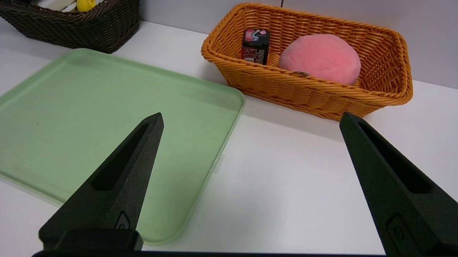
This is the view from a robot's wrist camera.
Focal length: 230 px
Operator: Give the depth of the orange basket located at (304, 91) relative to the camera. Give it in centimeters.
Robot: It's 32.9 cm away.
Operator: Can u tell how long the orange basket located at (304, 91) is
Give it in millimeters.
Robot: It's 289 mm long.
